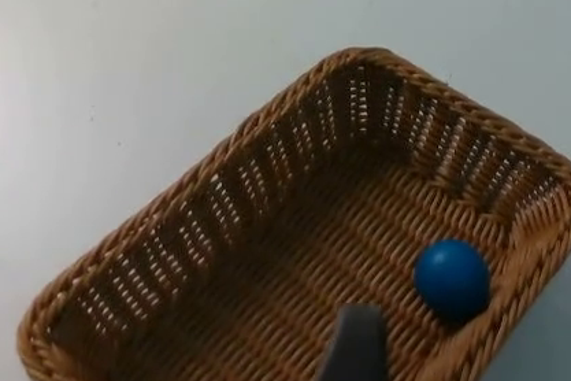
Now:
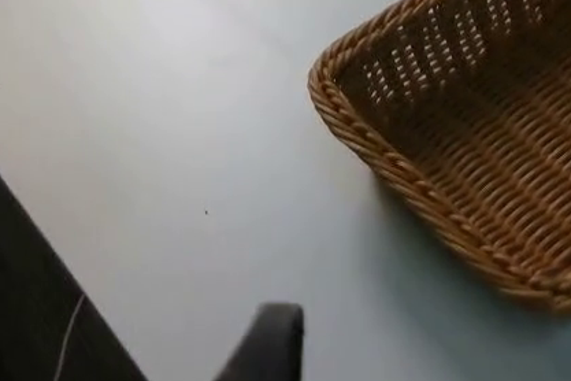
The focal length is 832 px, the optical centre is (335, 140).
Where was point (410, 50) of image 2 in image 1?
[134, 273]
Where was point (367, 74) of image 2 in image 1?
[88, 310]
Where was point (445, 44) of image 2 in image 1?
[173, 258]
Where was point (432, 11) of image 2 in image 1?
[154, 232]
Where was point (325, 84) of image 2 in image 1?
[35, 344]
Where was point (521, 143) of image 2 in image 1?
[258, 352]
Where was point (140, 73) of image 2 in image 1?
out of view
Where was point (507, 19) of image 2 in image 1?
[236, 218]
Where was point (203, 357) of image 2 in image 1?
out of view
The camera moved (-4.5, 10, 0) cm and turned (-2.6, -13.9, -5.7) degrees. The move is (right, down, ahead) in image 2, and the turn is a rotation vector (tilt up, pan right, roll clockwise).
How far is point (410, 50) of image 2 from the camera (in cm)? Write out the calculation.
In image 1: (134, 273)
Lens distortion: small
Without the rotation = (134, 273) rotated by (2.6, 13.9, 5.7) degrees = (330, 221)
Disparity in y = 221 - 50 = 171 px
Pixels from centre = 221 - 140 = 81 px
Depth = (focal length * move down - pixels from centre * move ahead) / disparity = (832 * 10 - 81 * 0) / 171 = (8320 - 0) / 171 = 8320 / 171 = 48.7 cm
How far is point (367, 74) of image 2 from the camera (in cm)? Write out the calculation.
In image 1: (88, 310)
Lens distortion: small
Without the rotation = (88, 310) rotated by (2.6, 13.9, 5.7) degrees = (285, 250)
Disparity in y = 250 - 74 = 176 px
Pixels from centre = 250 - 140 = 110 px
Depth = (focal length * move down - pixels from centre * move ahead) / disparity = (832 * 10 - 110 * 0) / 176 = (8320 - 0) / 176 = 8320 / 176 = 47.3 cm
